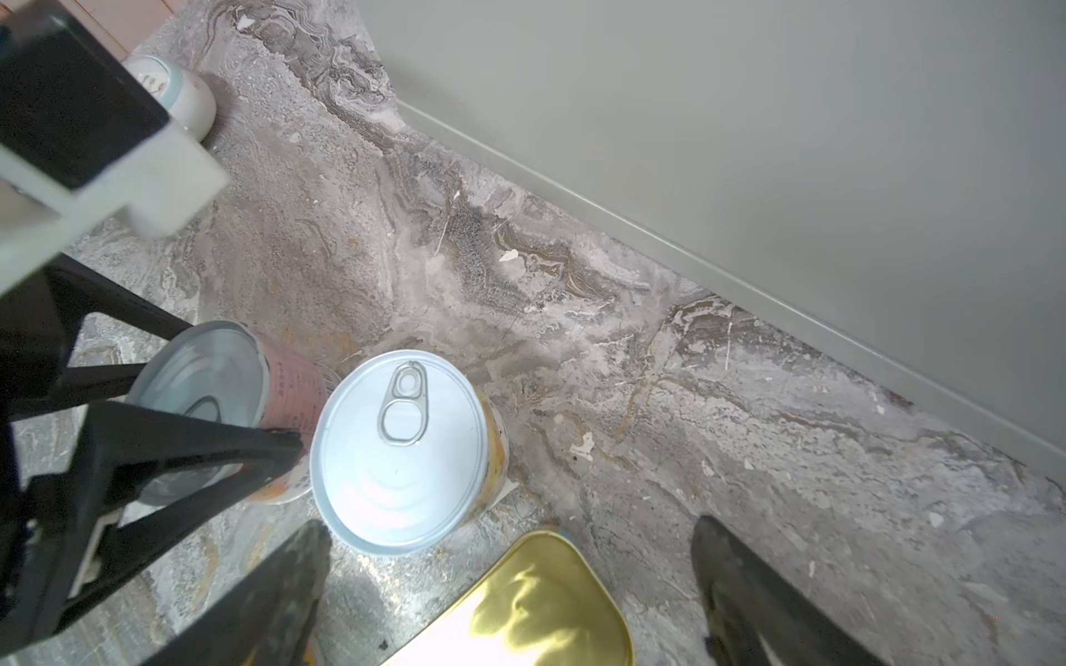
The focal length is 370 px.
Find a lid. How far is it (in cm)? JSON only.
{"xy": [401, 435], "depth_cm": 15.3}
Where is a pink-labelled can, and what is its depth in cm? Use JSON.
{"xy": [224, 376], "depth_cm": 16.5}
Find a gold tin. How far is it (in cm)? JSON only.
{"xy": [538, 614], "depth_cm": 13.5}
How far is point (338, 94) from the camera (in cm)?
31.7
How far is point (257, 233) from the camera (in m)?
0.280
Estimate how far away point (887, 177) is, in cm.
11.5
